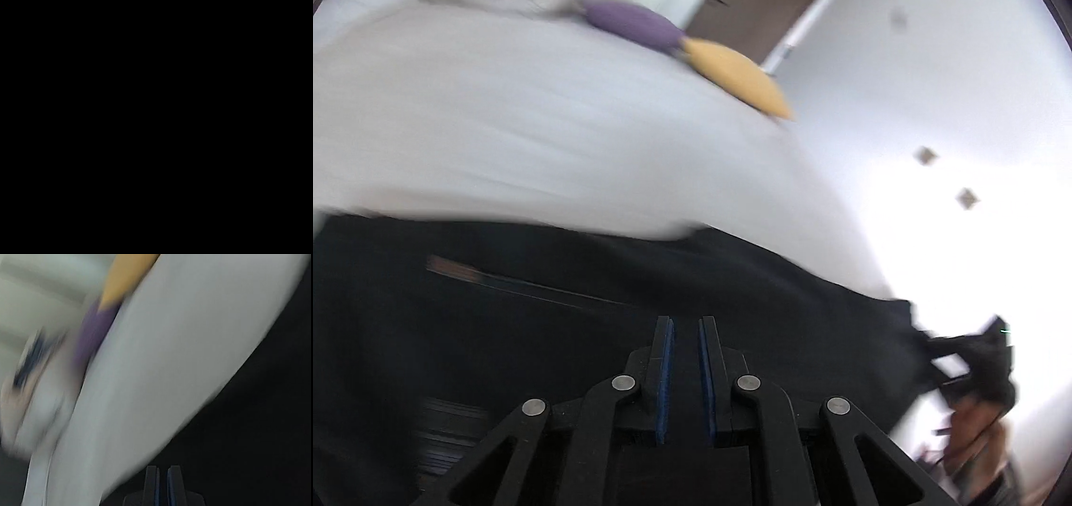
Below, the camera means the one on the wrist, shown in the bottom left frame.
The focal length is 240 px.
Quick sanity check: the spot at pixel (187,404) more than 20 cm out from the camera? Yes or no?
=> Yes
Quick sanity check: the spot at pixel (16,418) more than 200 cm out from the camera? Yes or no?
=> No
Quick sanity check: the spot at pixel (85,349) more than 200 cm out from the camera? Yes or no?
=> No
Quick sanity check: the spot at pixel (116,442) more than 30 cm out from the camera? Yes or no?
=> Yes
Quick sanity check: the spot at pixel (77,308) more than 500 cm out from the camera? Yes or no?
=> No
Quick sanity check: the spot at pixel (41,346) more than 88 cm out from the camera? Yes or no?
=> Yes
